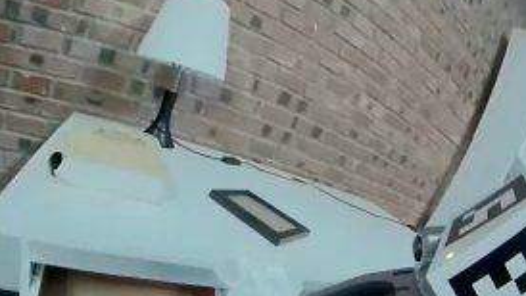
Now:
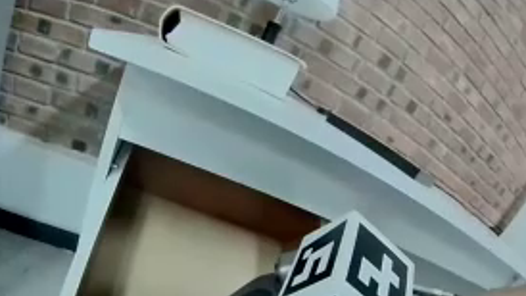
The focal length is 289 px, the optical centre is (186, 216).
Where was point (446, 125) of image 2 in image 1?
[353, 141]
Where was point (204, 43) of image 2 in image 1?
[85, 174]
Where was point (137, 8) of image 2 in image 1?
[48, 87]
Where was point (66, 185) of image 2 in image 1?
[8, 252]
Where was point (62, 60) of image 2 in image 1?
out of view
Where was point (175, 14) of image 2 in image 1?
[58, 153]
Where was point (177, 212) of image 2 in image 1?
[98, 288]
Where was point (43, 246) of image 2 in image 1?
out of view
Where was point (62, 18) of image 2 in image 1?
out of view
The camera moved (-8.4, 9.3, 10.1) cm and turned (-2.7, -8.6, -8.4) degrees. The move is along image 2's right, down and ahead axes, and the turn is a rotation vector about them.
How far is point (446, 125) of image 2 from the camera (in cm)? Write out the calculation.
Same point in image 1: (353, 141)
Lens distortion: too large to triangulate
Estimated depth ≈ 80.4 cm
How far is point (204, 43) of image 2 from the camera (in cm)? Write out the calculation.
Same point in image 1: (85, 174)
Lens distortion: too large to triangulate
Estimated depth ≈ 27.7 cm
